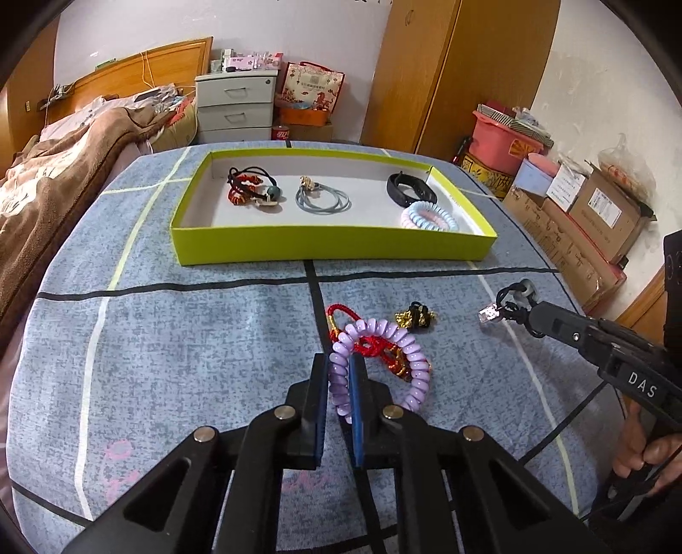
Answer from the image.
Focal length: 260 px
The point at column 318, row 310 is zero centimetres above the table.
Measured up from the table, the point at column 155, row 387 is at zero centimetres.
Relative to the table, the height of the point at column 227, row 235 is three centimetres.
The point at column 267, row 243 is two centimetres above the table.
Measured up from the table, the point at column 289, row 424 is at five centimetres.
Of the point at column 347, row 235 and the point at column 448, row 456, the point at column 448, row 456 is higher.
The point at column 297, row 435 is five centimetres above the table.
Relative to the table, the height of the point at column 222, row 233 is three centimetres.
